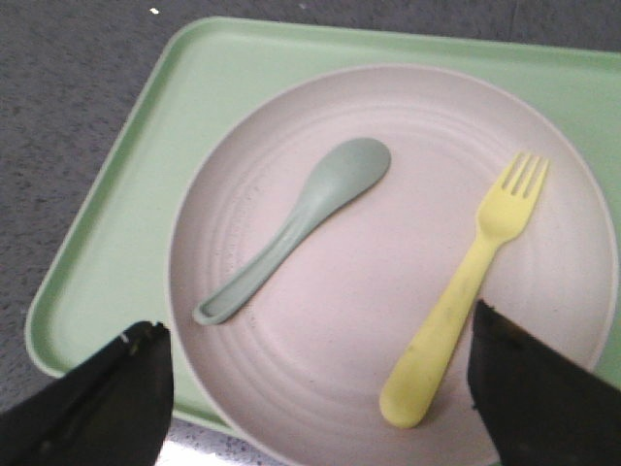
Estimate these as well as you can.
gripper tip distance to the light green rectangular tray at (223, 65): 289 mm
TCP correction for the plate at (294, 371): 11 mm left; 90 mm down
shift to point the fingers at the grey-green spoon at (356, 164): 25 mm right; 4 mm up
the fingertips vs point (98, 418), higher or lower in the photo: higher
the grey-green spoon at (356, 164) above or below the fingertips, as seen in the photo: above
